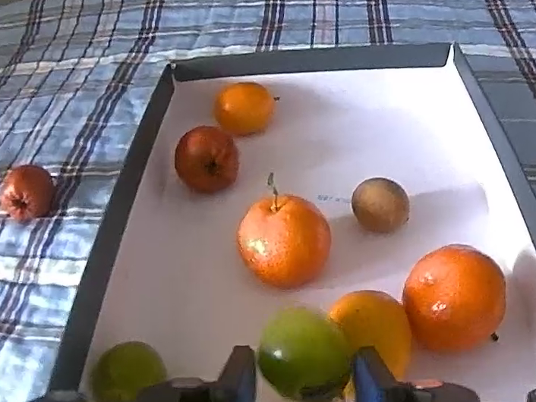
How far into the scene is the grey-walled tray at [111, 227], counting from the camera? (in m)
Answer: 0.232 meters
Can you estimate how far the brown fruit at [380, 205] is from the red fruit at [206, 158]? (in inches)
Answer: 3.6 inches
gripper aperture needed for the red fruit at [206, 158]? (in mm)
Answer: 34 millimeters
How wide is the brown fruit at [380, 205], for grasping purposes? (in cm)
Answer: 2.6 centimeters
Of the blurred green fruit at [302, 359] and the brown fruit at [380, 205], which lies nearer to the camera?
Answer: the blurred green fruit
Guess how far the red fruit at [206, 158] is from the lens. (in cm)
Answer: 28.1 centimeters
